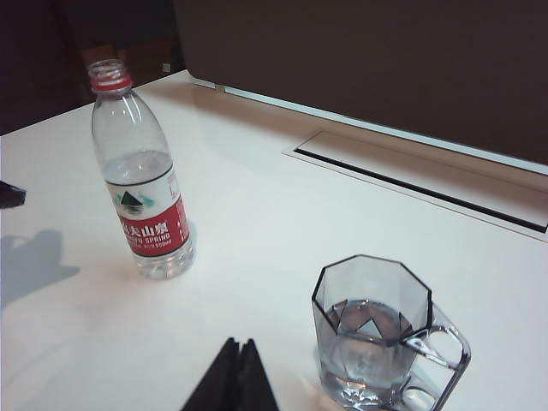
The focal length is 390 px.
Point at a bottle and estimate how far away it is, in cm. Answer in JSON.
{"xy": [132, 150], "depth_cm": 34.3}
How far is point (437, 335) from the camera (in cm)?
36.0
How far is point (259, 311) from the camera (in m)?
0.391
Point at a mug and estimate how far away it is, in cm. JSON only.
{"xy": [378, 317], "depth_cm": 32.2}
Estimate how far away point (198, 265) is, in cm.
44.7
